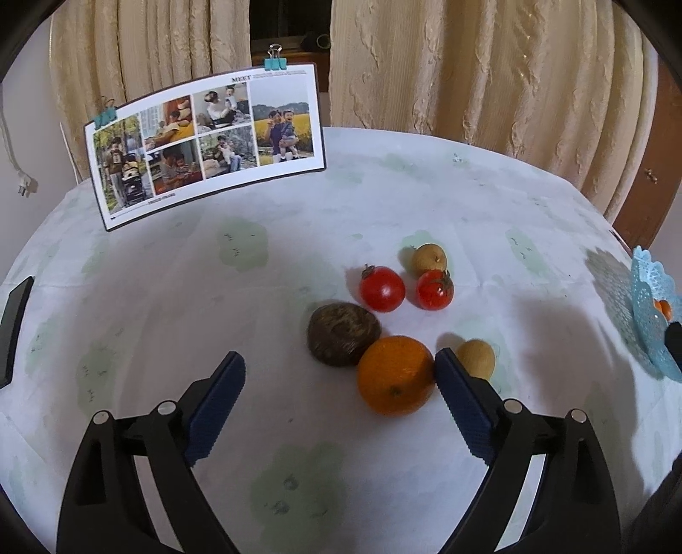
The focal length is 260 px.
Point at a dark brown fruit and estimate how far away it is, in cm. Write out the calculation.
Position in the image: (343, 334)
Opposite edges: (317, 360), (361, 306)
Span in the image = sqrt((361 - 317)^2 + (360 - 306)^2) = 70 px
Actual span ≈ 3.9 cm
Depth = focal length * actual span / span in the image = 260 * 3.9 / 70 = 14.5 cm
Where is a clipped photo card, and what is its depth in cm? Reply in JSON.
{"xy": [204, 141], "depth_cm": 23.4}
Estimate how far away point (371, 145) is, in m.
0.353
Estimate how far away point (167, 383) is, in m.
0.125
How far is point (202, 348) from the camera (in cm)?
14.3
